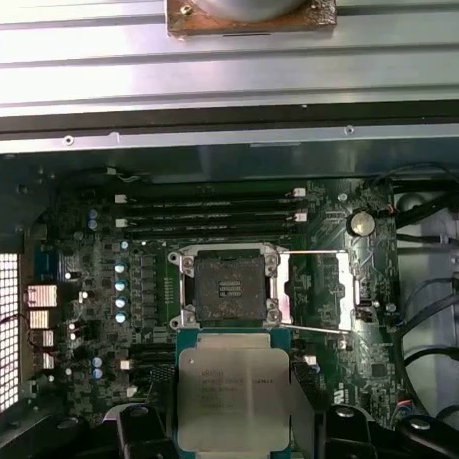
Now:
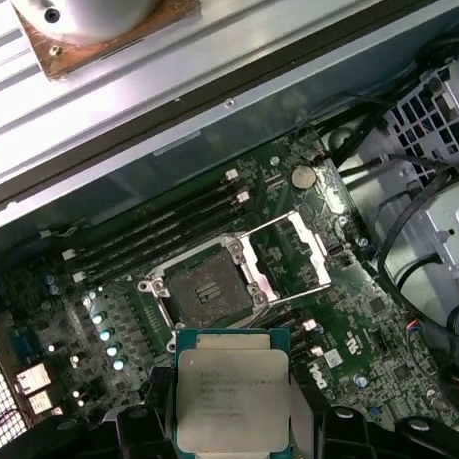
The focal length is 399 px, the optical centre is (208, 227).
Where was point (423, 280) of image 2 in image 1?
[429, 367]
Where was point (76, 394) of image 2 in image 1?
[72, 326]
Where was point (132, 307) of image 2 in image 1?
[155, 271]
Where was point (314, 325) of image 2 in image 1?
[313, 362]
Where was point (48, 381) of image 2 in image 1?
[53, 304]
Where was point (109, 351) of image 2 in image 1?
[117, 302]
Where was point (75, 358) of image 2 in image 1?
[84, 294]
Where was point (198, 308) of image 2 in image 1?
[214, 299]
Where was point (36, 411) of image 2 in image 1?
[32, 326]
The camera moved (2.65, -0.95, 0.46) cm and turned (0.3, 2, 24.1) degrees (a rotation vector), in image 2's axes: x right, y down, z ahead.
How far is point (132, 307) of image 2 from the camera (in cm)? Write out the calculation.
Same point in image 1: (155, 271)
Lens distortion: small
Corrected for the turn = (155, 271) rotated by (-0.3, -2, -24.1) degrees = (164, 294)
Parallax in x = 164 - 132 = 32 px
Pixels from centre = 164 - 208 = -44 px
Depth = (focal length * move right - pixels from centre * move ahead) / parallax = (399 * 2.65 - (-44) * 0.46) / 32 = (1057.35 - (-20.24)) / 32 = 1077.59 / 32 = 33.7 cm
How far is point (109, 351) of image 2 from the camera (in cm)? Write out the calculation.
Same point in image 1: (117, 302)
Lens distortion: small
Corrected for the turn = (117, 302) rotated by (-0.3, -2, -24.1) degrees = (142, 338)
Parallax in x = 142 - 109 = 33 px
Pixels from centre = 142 - 208 = -66 px
Depth = (focal length * move right - pixels from centre * move ahead) / parallax = (399 * 2.65 - (-66) * 0.46) / 33 = (1057.35 - (-30.36)) / 33 = 1087.71 / 33 = 33.0 cm
